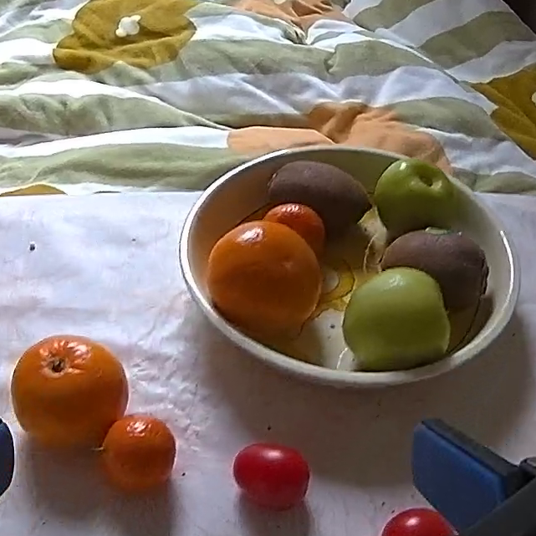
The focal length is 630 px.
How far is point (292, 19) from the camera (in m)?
1.070
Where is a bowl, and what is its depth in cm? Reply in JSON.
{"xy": [488, 323], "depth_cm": 31.6}
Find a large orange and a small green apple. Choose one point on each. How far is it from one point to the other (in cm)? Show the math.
Large orange: pixel (70, 387), depth ≈ 28.6 cm
Small green apple: pixel (395, 323), depth ≈ 29.3 cm
Offset in the image plane ≈ 15.8 cm
Depth offset = 29.3 - 28.6 = 0.7 cm
Total distance = sqrt(offset in the image plane^2 + depth offset^2) = sqrt(15.8^2 + 0.7^2) = 15.8 cm
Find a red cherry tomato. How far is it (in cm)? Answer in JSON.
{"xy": [270, 473], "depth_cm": 26.8}
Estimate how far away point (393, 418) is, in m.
0.310
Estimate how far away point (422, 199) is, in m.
0.359
